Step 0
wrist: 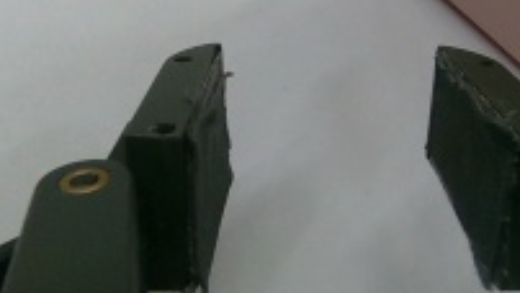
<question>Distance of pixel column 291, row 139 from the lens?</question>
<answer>The camera is 5.5 in from pixel column 291, row 139.</answer>
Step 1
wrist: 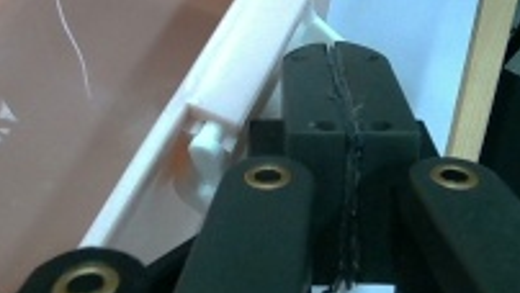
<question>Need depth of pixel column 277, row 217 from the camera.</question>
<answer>Maybe 2.7 in.</answer>
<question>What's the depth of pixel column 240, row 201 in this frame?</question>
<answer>The camera is 2.8 in from pixel column 240, row 201.</answer>
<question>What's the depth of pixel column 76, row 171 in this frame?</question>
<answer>Pixel column 76, row 171 sits about 8.7 in away.</answer>
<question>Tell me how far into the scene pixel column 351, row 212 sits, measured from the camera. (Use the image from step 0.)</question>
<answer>Around 5.2 in.</answer>
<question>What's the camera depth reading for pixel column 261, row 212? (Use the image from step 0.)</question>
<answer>Maybe 5.2 in.</answer>
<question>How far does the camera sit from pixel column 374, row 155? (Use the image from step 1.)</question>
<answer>Around 3.3 in.</answer>
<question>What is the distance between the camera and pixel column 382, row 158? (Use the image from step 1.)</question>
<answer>Approximately 3.3 in.</answer>
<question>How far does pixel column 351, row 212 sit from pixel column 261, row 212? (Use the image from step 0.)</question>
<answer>approx 0.8 in</answer>
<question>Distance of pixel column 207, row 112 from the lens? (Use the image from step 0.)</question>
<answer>Close to 3.6 in.</answer>
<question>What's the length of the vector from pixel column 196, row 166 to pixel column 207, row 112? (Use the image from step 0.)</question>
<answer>Roughly 0.5 in in a straight line.</answer>
